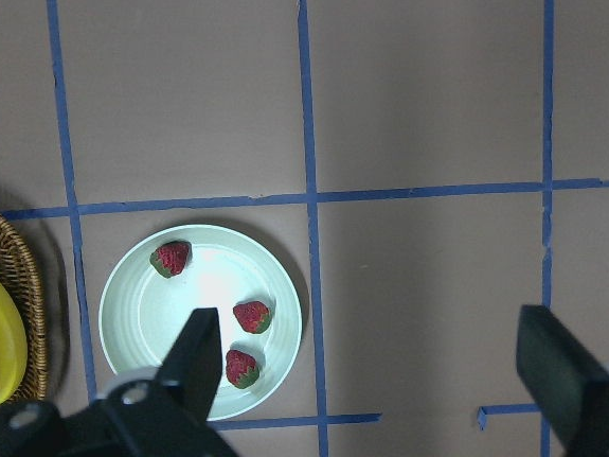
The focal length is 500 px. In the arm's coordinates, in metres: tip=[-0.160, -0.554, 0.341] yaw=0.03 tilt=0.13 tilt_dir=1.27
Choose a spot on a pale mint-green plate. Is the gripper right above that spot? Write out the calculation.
Pale mint-green plate: pixel (146, 308)
Spot straight below the gripper: (338, 210)
Error right in the picture ≈ -0.195 m
Error up in the picture ≈ -0.096 m
Picture right, in the arm's axes = (cos(yaw), sin(yaw)) = (cos(0.03), sin(0.03)) = (1.000, 0.030)
Picture up, in the arm's axes = (-sin(yaw), cos(yaw)) = (-0.030, 1.000)
Move = error right × picture right + error up × picture up = -0.195 × (1.000, 0.030) + (-0.096) × (-0.030, 1.000) = (-0.192, -0.102) m
Target = tip + move = (-0.160, -0.554) + (-0.192, -0.102) = (-0.352, -0.656) m
Distance to move = √((-0.192)² + (-0.102)²) = 0.217 m
Lined up (within 0.02 m)? 0.217 ≥ 0.02, so no
